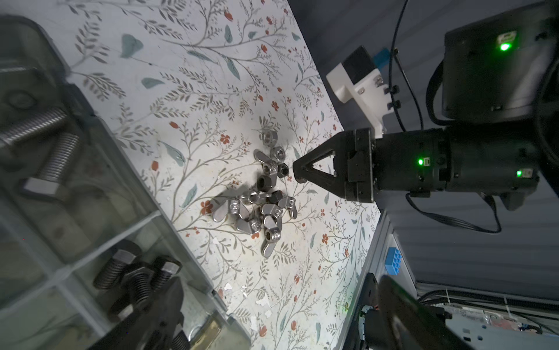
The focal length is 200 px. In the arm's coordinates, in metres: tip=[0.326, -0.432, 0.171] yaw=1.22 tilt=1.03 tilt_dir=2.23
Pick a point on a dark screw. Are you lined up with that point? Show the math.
Dark screw: at (127, 249)
Where the gripper would land, going straight down: (193, 272)
Error right in the picture ≈ -0.049 m
Error up in the picture ≈ 0.018 m
Picture right, in the arm's axes = (cos(yaw), sin(yaw)) = (cos(1.22), sin(1.22)) = (0.344, 0.939)
Picture up, in the arm's axes = (-sin(yaw), cos(yaw)) = (-0.939, 0.344)
Move = error right × picture right + error up × picture up = -0.049 × (0.344, 0.939) + 0.018 × (-0.939, 0.344) = (-0.034, -0.040) m
Goal = tip + move = (0.326, -0.432) + (-0.034, -0.040) = (0.292, -0.472) m
Distance to move = √((-0.034)² + (-0.040)²) = 0.052 m
Lined up (within 0.02 m)? 0.052 ≥ 0.02, so no
